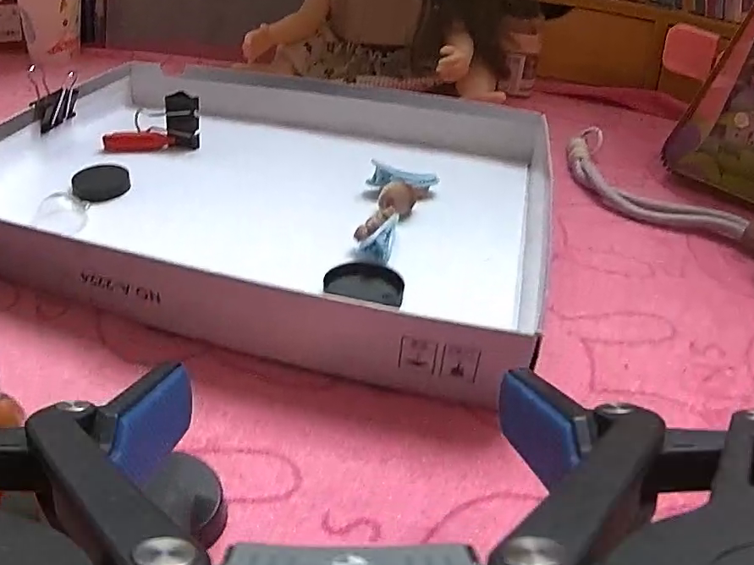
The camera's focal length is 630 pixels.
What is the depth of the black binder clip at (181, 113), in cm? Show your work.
Real size ≈ 3.6 cm
Opposite edges: (181, 90), (181, 148)
Size in pixels = 148 - 90 = 58 px
Distance = focal length × real size / size in pixels = 630 × 3.6 / 58 = 39.1 cm
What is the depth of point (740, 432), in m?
0.078
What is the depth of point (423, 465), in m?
0.190
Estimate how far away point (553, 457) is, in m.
0.101
